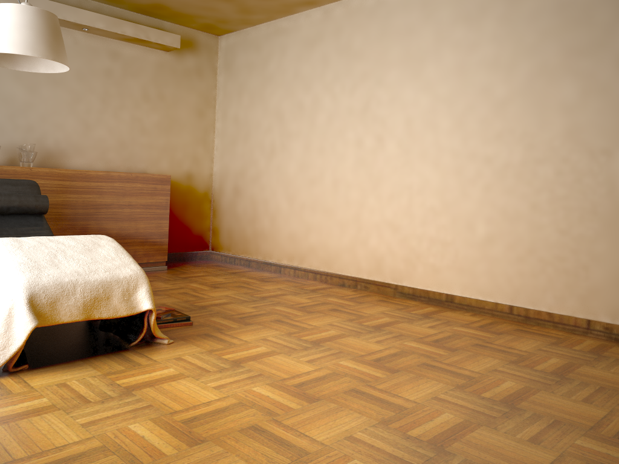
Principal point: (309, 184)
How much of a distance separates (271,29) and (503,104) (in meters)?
2.60

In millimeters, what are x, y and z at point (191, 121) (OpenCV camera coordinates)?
(-1261, -664, 5695)

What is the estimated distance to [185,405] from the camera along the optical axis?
76.2 inches

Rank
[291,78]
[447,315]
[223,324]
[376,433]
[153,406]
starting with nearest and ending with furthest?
1. [376,433]
2. [153,406]
3. [223,324]
4. [447,315]
5. [291,78]

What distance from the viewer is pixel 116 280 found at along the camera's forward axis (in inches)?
98.4

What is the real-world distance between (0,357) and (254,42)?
4.04 m

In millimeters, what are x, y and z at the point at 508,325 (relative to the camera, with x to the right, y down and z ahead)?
(1247, 890, 3344)

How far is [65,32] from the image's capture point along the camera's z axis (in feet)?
15.6

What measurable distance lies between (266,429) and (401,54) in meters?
3.17

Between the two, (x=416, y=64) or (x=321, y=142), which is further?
(x=321, y=142)

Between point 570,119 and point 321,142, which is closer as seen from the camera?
point 570,119

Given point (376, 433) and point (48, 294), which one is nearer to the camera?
point (376, 433)

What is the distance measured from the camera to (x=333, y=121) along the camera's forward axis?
4.68 metres

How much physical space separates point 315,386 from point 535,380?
3.25 feet

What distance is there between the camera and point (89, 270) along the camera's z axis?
247 cm

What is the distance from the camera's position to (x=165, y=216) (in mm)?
5008

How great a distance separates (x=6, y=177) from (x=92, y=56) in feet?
4.81

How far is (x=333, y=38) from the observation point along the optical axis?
4719 millimetres

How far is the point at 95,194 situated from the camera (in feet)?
14.9

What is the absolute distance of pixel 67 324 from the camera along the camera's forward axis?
2.97 m

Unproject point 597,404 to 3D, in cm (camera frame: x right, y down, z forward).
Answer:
(113, 87, 210)

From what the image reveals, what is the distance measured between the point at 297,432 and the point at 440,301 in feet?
7.68

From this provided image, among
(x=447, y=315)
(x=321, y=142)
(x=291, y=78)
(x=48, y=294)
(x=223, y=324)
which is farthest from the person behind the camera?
(x=291, y=78)
